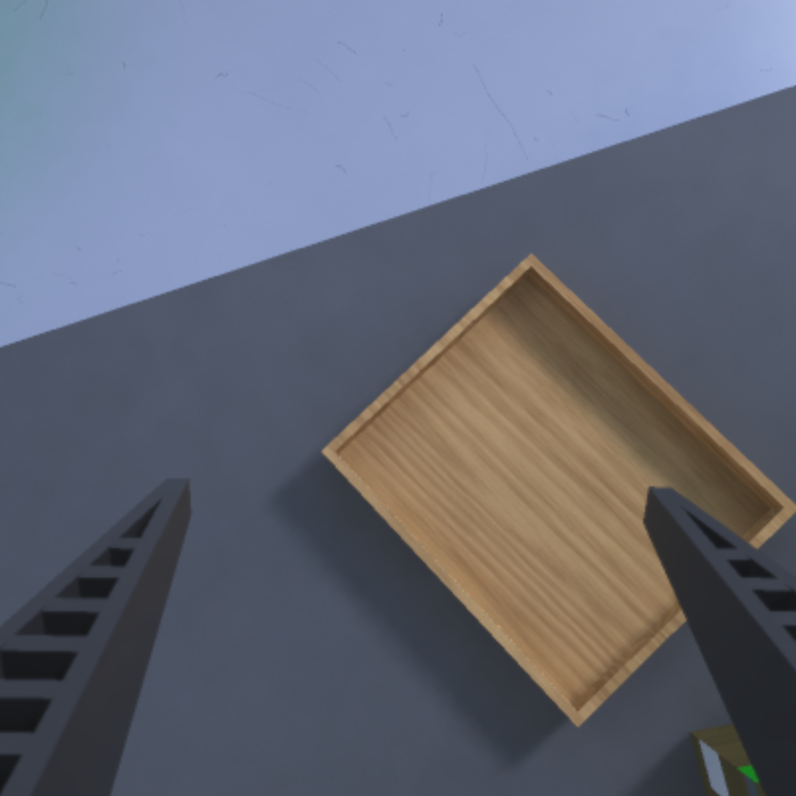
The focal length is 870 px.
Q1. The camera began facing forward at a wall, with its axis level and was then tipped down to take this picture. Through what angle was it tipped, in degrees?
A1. 81

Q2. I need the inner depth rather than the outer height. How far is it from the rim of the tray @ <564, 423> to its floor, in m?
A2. 0.01

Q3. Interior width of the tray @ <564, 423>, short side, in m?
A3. 0.07

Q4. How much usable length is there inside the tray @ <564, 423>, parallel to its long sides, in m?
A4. 0.09

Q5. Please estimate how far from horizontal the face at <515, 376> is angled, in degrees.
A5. 0

